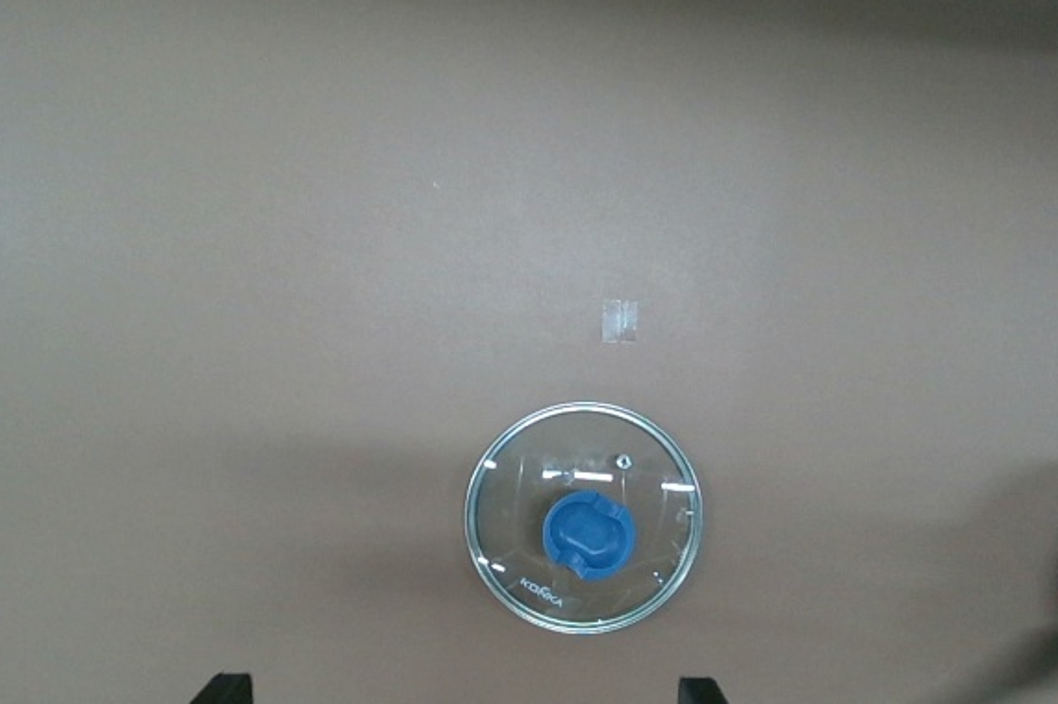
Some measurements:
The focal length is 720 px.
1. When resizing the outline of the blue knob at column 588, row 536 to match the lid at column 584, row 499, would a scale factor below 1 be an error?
yes
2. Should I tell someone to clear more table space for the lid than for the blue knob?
yes
